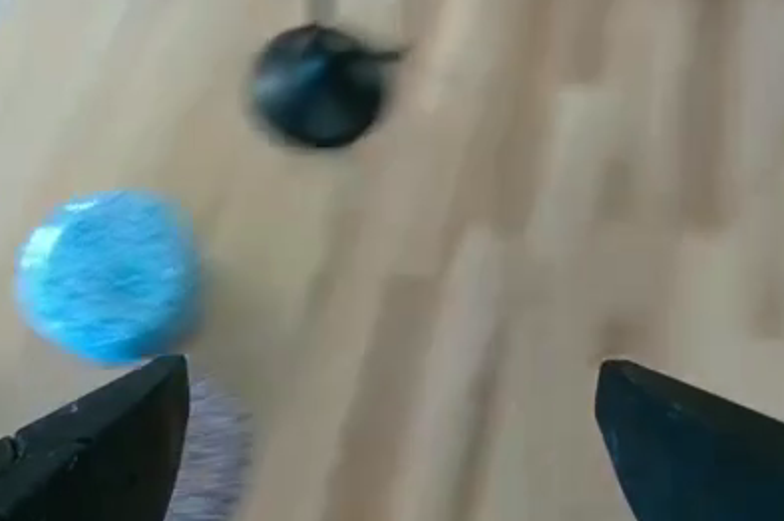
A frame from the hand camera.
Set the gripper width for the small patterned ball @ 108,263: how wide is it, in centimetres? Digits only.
6.4
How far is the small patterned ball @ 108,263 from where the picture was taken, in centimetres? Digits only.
22.8
